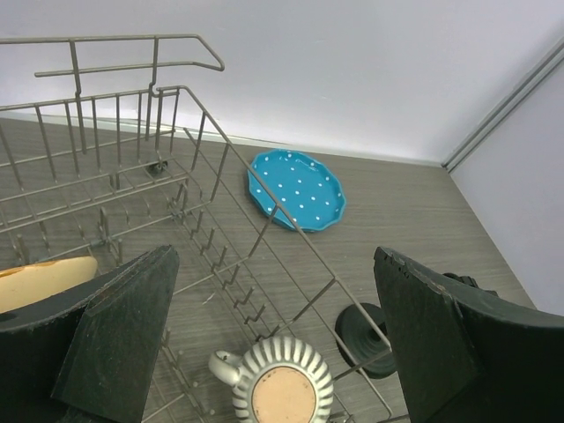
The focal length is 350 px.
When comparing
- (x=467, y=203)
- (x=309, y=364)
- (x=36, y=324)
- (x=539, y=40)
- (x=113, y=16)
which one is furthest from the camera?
(x=467, y=203)

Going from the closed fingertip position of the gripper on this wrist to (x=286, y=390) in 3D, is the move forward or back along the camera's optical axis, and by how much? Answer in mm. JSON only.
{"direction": "forward", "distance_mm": 162}

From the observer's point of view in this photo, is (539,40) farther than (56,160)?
Yes

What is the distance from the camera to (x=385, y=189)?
2.562 feet

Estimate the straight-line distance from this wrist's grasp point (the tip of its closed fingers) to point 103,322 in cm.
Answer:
7.6

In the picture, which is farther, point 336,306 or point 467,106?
point 467,106

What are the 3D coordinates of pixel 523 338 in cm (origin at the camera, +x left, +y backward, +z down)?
(-4.3, -6.0, 2.2)

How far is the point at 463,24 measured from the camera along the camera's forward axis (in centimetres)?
63.8

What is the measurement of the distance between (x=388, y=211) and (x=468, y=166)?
35.6 centimetres

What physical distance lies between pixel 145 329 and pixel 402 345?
0.288 ft

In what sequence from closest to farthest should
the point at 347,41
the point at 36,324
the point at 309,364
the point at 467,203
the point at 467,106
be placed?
the point at 36,324
the point at 309,364
the point at 347,41
the point at 467,106
the point at 467,203

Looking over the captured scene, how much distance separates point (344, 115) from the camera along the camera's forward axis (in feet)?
2.49

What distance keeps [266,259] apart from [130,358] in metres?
0.45

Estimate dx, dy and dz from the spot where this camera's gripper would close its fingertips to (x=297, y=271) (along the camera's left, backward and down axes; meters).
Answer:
(-0.027, -0.411, 0.076)

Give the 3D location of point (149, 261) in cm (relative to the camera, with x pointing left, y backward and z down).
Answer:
(4.8, -12.3, 1.7)

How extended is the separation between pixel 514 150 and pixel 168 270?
91.3cm

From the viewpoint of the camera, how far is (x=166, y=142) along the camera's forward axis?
63.5 cm

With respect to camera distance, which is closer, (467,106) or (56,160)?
(56,160)

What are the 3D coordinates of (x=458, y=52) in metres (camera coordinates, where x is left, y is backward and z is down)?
(-0.353, -0.688, -0.323)

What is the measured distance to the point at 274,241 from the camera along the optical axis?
0.58m

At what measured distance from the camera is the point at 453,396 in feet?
0.28

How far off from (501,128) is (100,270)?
0.91 m

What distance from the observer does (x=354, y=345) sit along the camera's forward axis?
496mm

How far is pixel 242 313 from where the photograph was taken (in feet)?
1.52

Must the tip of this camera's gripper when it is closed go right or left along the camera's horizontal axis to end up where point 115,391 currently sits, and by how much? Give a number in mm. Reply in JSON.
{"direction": "left", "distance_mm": 43}

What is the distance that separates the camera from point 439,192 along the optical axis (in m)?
0.85

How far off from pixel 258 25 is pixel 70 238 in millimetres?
431
